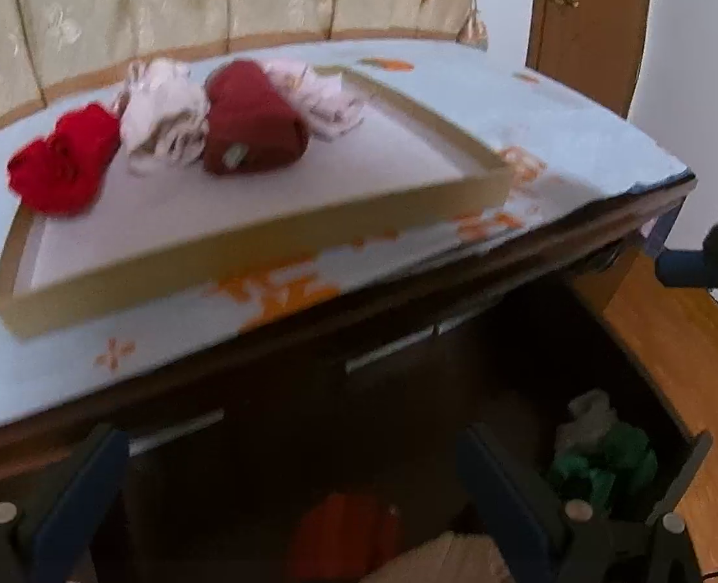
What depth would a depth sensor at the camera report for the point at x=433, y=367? 348 mm
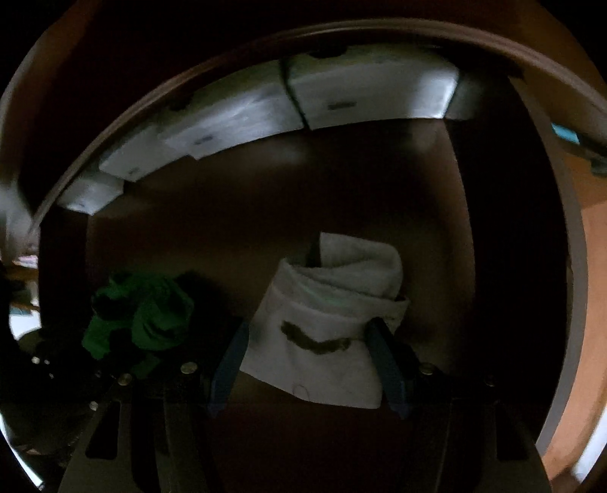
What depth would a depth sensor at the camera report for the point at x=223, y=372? 81 mm
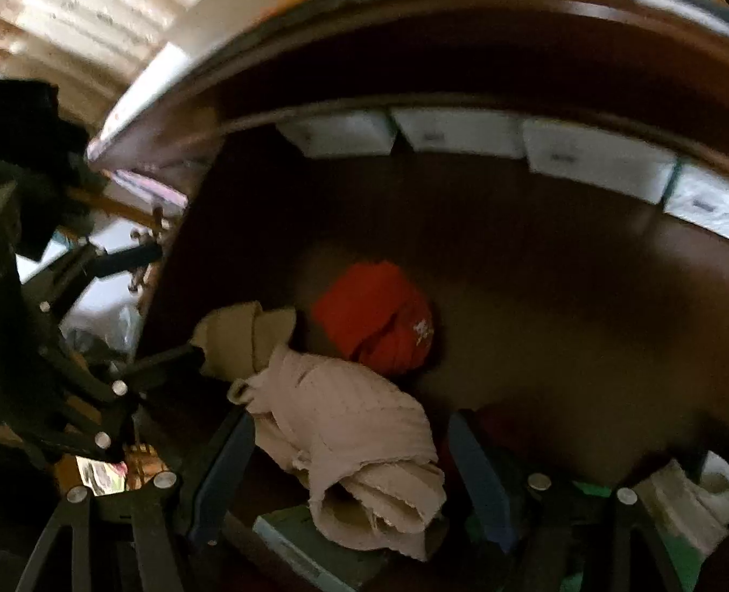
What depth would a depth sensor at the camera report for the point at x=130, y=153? 275 mm
